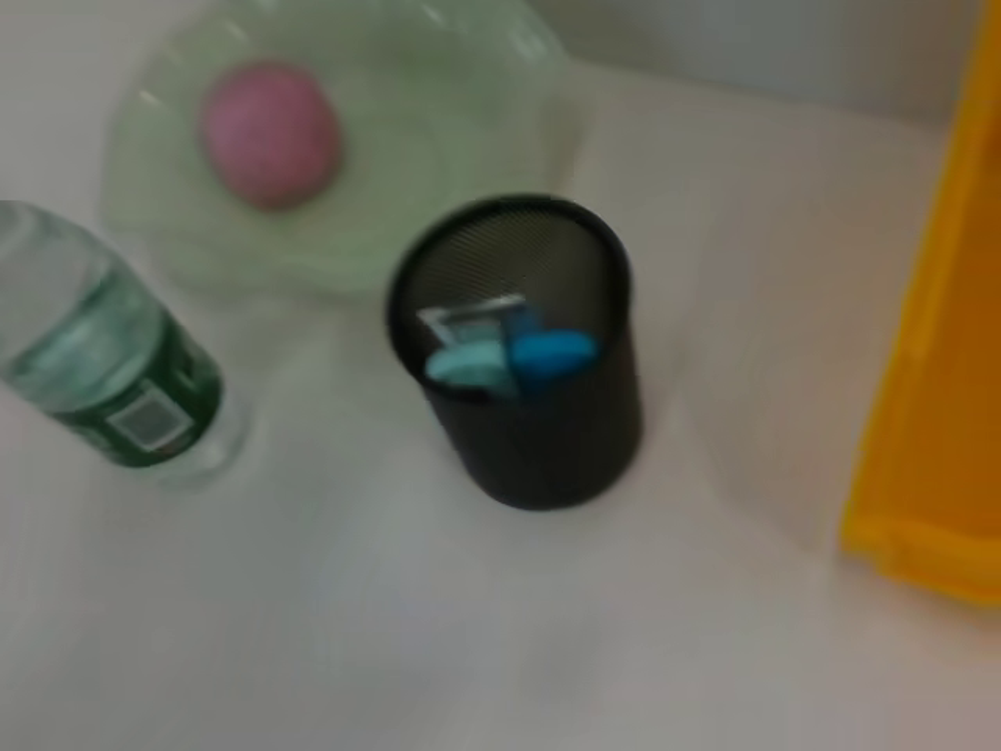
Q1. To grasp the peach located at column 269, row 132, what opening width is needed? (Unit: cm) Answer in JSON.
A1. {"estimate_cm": 6.2}

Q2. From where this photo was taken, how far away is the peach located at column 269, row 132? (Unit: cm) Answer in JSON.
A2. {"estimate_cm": 43.9}

